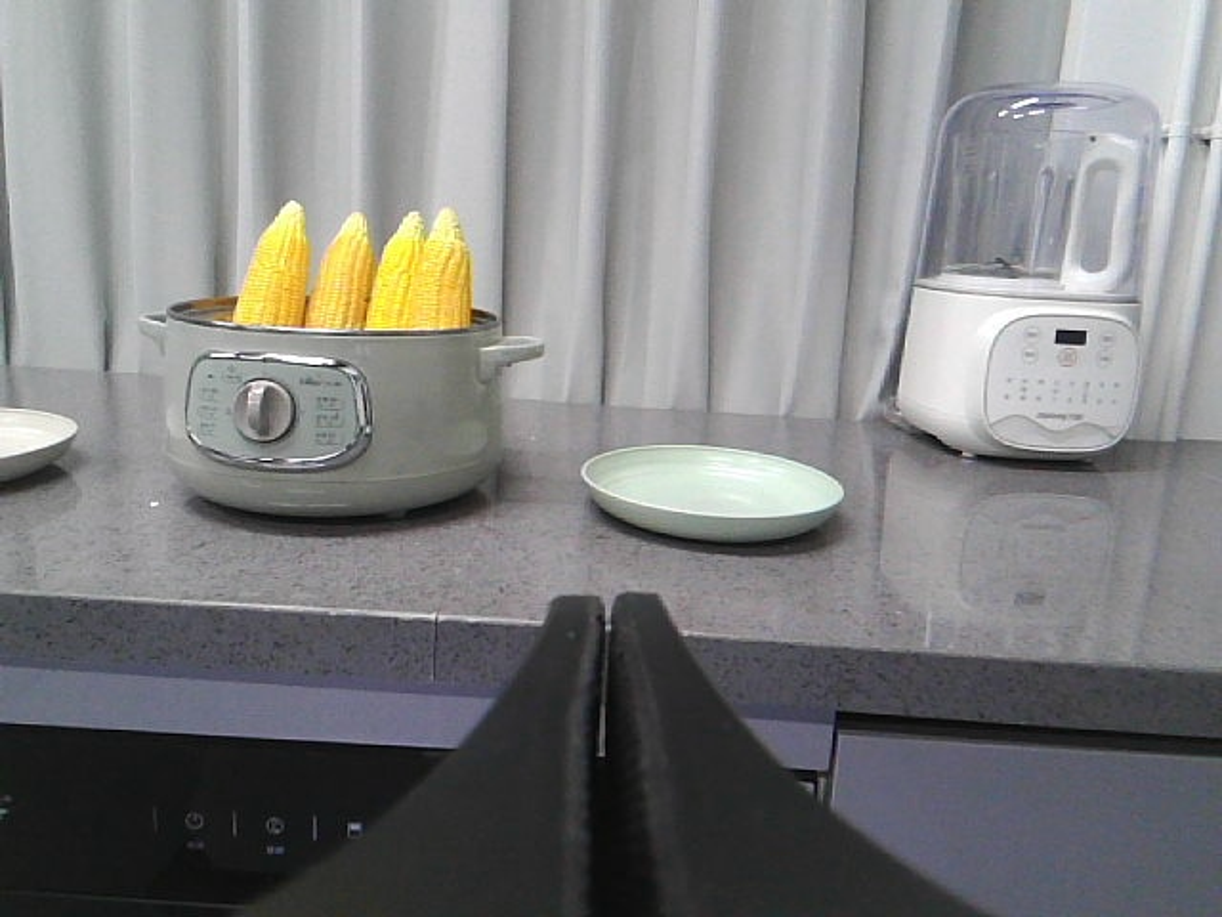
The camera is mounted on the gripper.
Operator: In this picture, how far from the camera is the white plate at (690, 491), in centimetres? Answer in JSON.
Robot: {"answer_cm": 75.3}
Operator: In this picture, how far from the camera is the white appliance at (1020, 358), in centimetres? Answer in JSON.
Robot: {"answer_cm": 89.8}
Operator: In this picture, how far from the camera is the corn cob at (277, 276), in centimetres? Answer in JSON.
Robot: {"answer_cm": 74.0}
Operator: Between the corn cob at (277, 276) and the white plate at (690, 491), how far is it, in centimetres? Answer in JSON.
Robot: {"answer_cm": 36.6}
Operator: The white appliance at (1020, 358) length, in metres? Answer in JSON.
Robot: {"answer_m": 0.357}
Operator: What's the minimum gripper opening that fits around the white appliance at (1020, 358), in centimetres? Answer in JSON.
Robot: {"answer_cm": 22.3}
